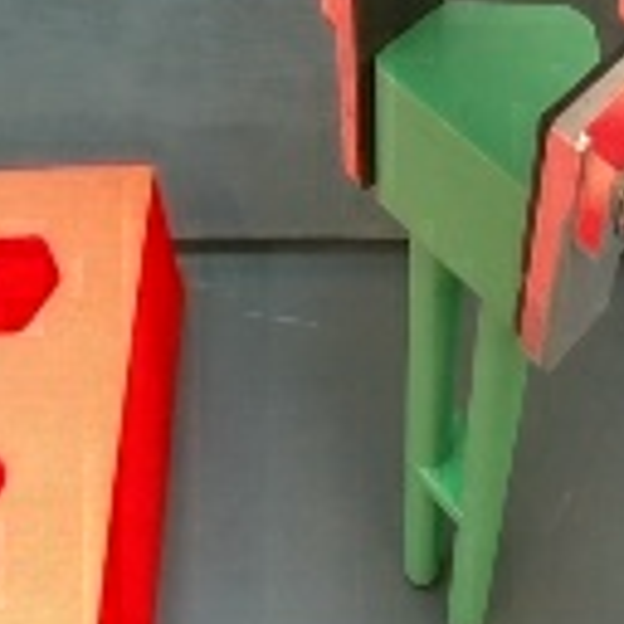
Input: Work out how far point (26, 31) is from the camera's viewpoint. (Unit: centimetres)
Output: 32.4 cm
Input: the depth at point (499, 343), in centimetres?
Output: 15.3 cm
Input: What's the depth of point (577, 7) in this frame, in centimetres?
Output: 30.0 cm
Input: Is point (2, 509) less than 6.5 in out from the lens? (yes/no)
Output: no
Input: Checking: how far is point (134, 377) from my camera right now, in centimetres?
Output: 24.9 cm
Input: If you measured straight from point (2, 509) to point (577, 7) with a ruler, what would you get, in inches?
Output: 9.7 in
